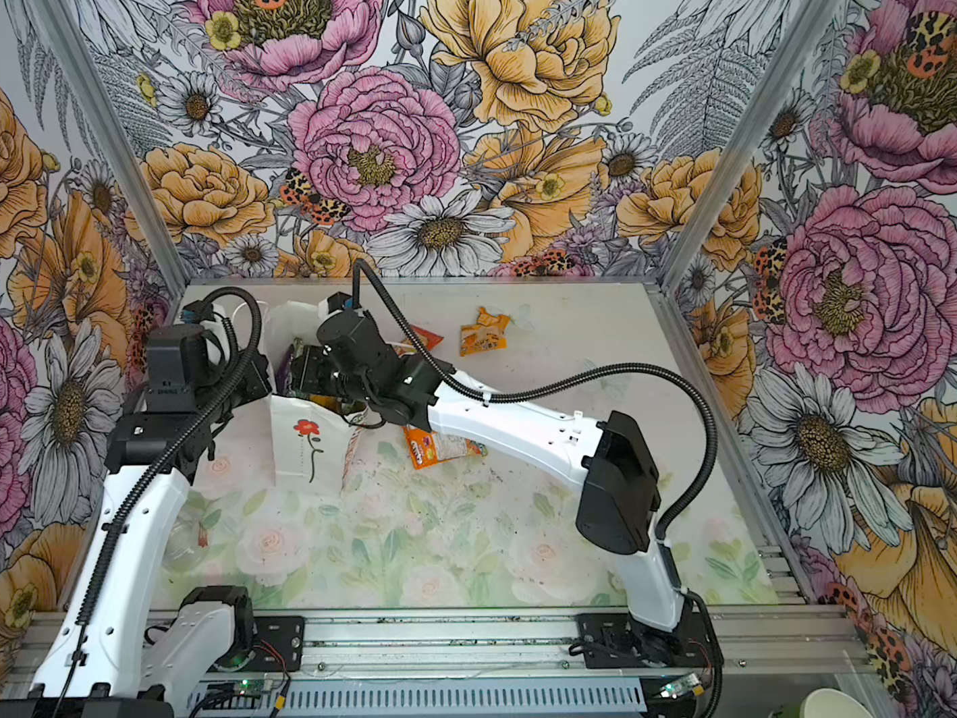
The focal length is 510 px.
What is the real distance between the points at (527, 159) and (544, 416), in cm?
66.5
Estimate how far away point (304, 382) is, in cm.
68.7
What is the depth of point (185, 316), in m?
0.630
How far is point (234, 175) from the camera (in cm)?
104.0
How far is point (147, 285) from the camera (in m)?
1.119
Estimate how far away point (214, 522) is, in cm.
86.6
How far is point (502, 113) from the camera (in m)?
0.960
